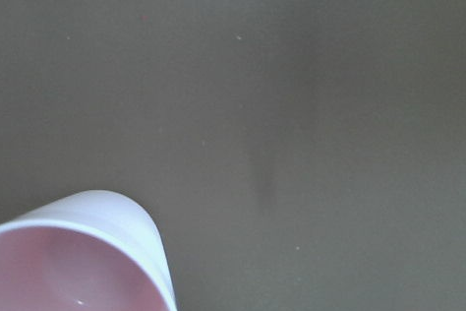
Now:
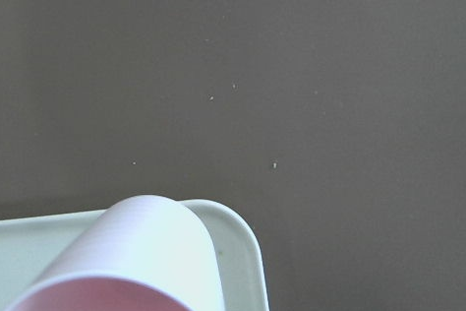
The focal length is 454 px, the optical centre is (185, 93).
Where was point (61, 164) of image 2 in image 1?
out of view
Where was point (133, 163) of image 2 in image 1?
out of view
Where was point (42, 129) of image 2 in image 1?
out of view
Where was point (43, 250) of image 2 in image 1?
out of view
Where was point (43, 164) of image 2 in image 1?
out of view
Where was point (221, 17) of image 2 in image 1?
out of view
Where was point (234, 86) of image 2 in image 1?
out of view
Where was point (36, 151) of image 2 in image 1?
out of view
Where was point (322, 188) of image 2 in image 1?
out of view
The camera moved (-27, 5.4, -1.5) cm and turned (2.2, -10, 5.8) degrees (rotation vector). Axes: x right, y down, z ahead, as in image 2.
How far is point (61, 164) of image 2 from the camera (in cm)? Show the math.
In image 1: out of view, so can't triangulate
Depth ≈ 28.7 cm
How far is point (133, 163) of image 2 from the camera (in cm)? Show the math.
In image 1: out of view, so can't triangulate
Depth ≈ 27.9 cm
